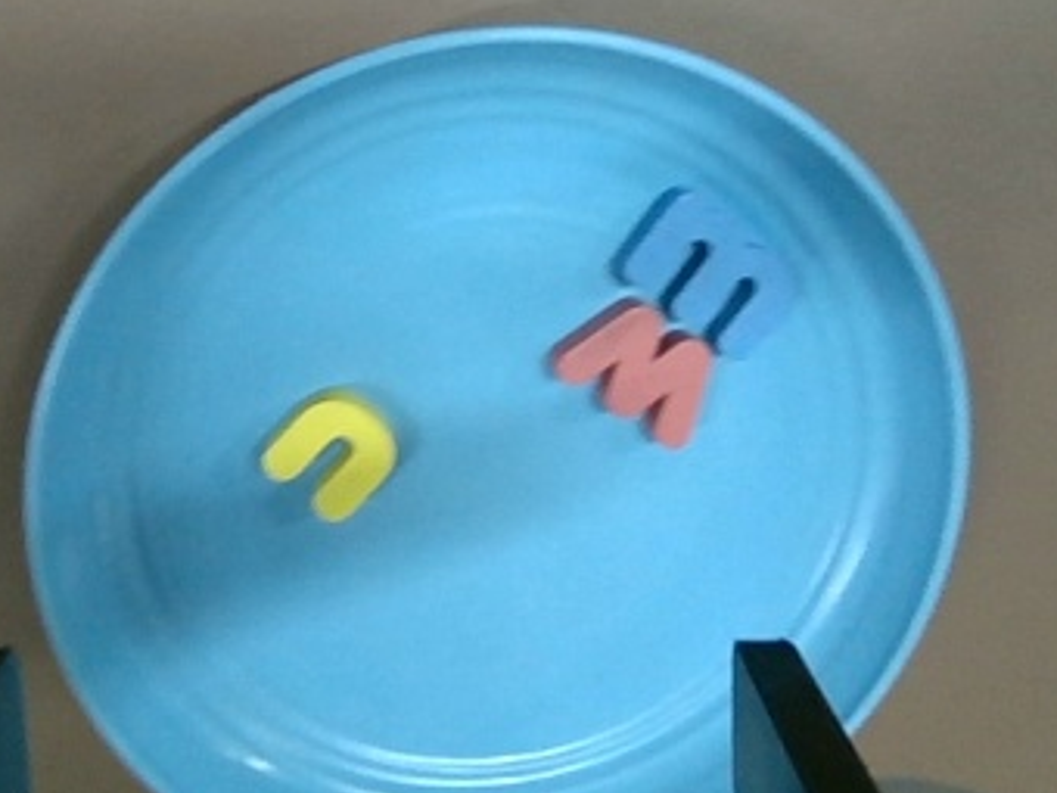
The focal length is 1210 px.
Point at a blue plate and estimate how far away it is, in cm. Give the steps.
Location: (449, 698)
Edges: (141, 773), (847, 153)
Size in the image = √((847 - 141)² + (773 - 153)²) = 940 px
Physical size ≈ 19.5 cm
Depth = focal length × physical size / size in the image = 1210 × 19.5 / 940 = 25.1 cm
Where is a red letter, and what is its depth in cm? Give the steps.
Location: (657, 374)
Edges: (583, 328), (701, 404)
Size in the image = √((701 - 583)² + (404 - 328)²) = 140 px
Physical size ≈ 3.1 cm
Depth = focal length × physical size / size in the image = 1210 × 3.1 / 140 = 26.8 cm
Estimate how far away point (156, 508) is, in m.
0.26
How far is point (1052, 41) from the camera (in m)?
0.27
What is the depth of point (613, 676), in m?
0.28
